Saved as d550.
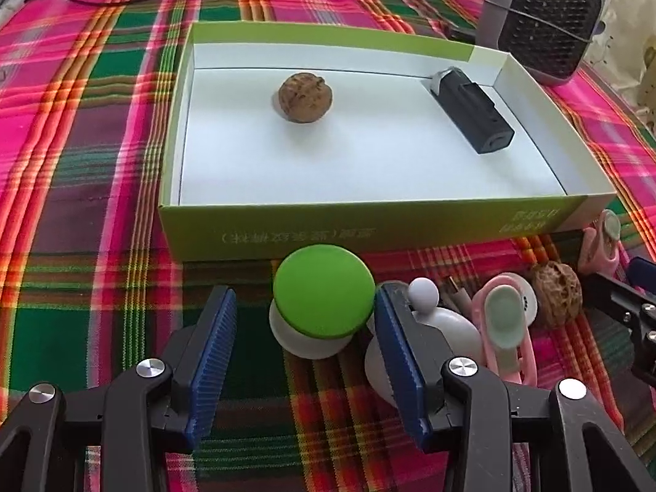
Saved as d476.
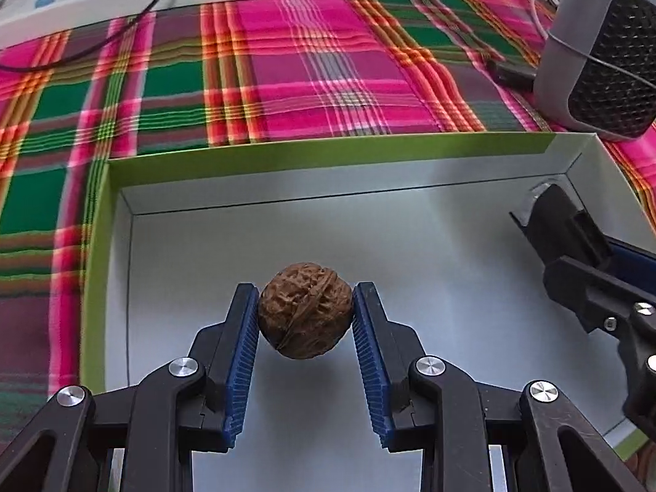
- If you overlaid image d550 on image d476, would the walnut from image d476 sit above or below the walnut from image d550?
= below
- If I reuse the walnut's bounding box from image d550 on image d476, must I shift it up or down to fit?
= down
